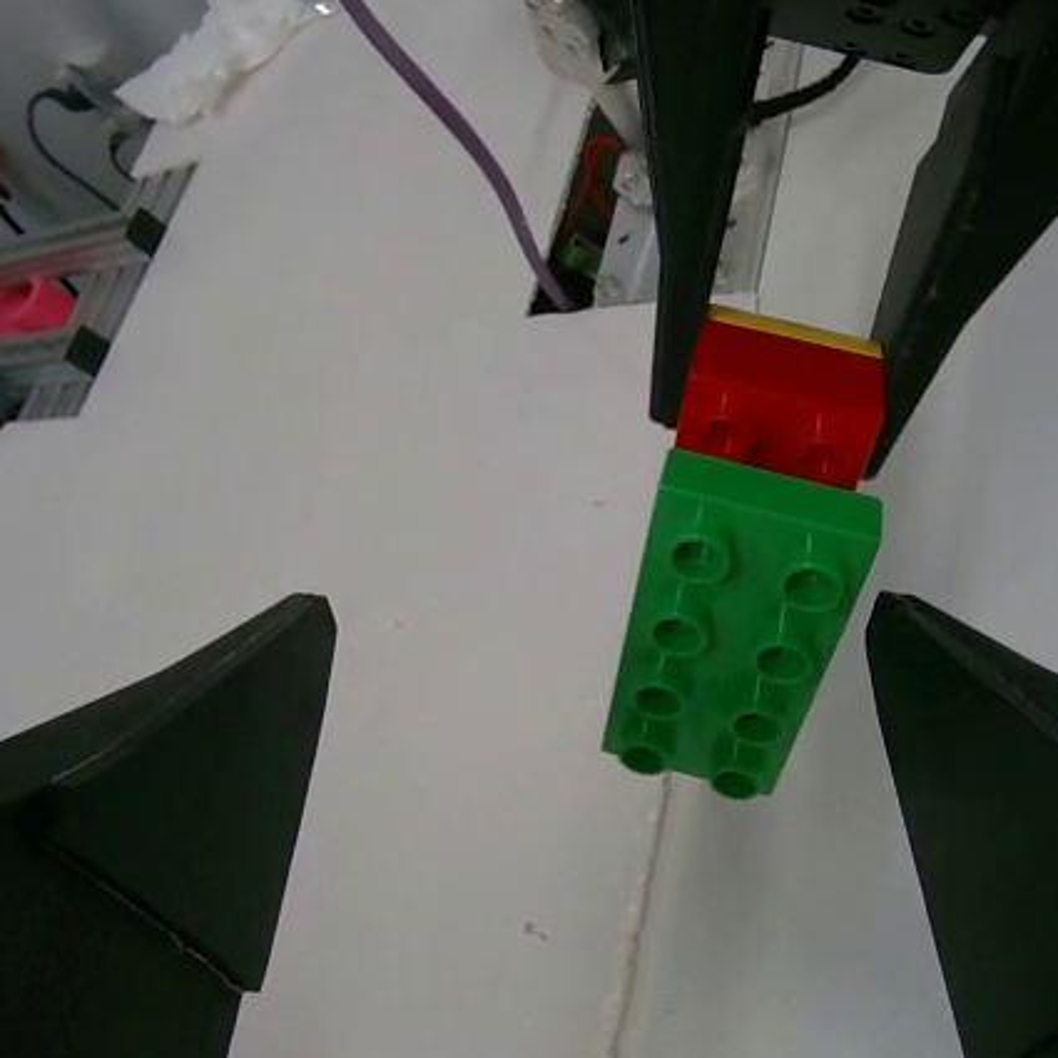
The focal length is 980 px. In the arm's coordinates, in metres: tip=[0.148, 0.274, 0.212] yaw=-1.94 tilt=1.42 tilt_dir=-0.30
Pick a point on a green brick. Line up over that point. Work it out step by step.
Green brick: at (755, 561)
Going straight down, the gripper lands at: (612, 639)
Offset right in the image ≈ 0.027 m
Offset up in the image ≈ 0.003 m
Image right, in the arm's axes = (cos(yaw), sin(yaw)) = (cos(-1.94), sin(-1.94)) = (-0.361, -0.933)
Image up, in the arm's axes = (-sin(yaw), cos(yaw)) = (0.933, -0.361)
Move = offset right × image right + offset up × image up = 0.027 × (-0.361, -0.933) + 0.003 × (0.933, -0.361) = (-0.007, -0.026) m
Goal = tip + move = (0.148, 0.274) + (-0.007, -0.026) = (0.141, 0.248) m
Distance to move = √((-0.007)² + (-0.026)²) = 0.027 m
Lined up to begin with (within 0.02 m)? 0.027 ≥ 0.02, so no
